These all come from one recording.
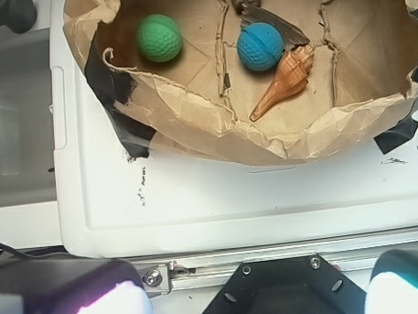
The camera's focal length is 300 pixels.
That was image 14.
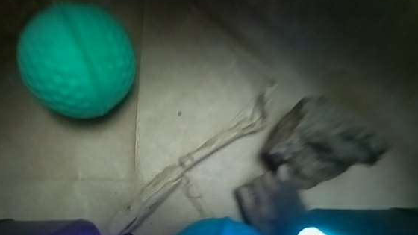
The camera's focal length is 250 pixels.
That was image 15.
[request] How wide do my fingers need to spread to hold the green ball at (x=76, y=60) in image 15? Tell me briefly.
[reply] About 4 cm across.
